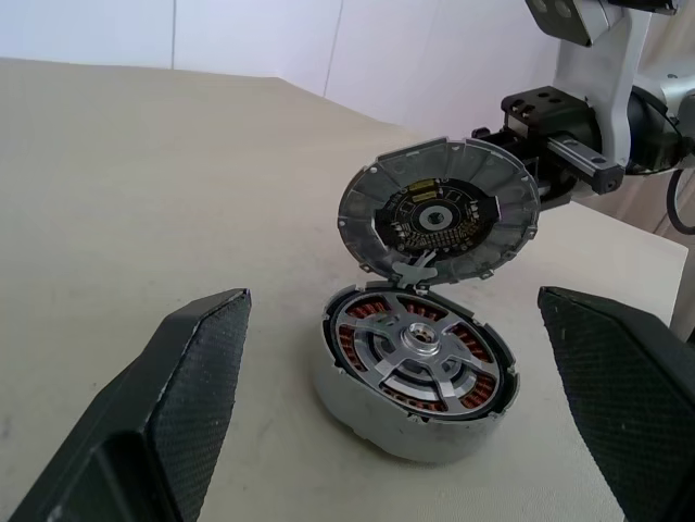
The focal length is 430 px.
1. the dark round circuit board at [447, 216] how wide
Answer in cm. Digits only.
5.0
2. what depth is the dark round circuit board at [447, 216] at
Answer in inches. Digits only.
7.2
